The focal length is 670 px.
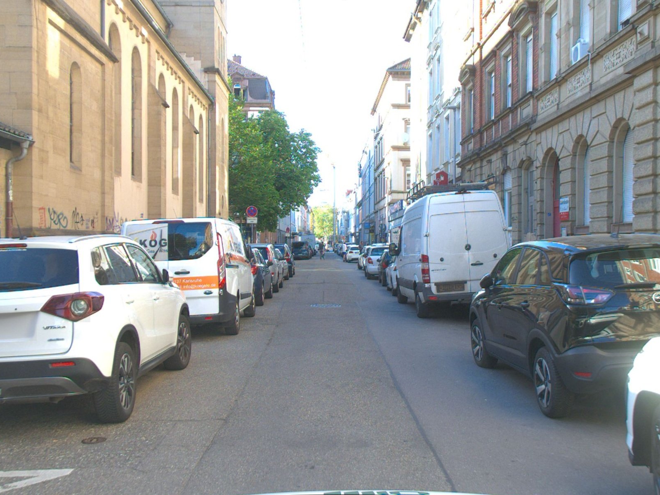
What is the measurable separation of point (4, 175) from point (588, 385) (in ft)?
38.1

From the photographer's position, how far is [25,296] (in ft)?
17.2

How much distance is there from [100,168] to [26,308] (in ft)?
44.7

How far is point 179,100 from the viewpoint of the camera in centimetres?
2965

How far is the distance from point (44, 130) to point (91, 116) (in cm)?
324

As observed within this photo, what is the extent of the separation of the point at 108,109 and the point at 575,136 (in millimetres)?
12312

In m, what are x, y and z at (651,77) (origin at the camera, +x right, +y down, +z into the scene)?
(5.71, -2.88, 11.73)

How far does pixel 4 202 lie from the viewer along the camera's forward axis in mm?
13333

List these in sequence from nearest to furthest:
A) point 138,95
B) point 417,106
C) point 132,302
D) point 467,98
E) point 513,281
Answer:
point 132,302
point 513,281
point 138,95
point 467,98
point 417,106

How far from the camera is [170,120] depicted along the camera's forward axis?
27.8 meters

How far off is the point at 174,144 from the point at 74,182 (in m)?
13.7

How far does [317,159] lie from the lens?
5524cm

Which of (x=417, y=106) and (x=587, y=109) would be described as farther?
(x=417, y=106)

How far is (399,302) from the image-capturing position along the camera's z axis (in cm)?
1848

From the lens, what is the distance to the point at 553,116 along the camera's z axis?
17044 millimetres

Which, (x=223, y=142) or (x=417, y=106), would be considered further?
(x=417, y=106)

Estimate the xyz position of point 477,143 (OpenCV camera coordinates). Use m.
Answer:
(5.71, -3.85, 25.68)

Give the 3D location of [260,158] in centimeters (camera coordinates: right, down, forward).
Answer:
(-445, -544, 4278)

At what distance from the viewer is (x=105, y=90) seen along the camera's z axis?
1825 cm

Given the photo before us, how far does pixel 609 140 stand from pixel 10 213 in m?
12.4

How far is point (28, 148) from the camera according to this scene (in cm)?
1352

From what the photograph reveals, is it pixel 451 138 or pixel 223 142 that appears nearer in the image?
pixel 451 138

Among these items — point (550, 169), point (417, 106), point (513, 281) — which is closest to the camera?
point (513, 281)
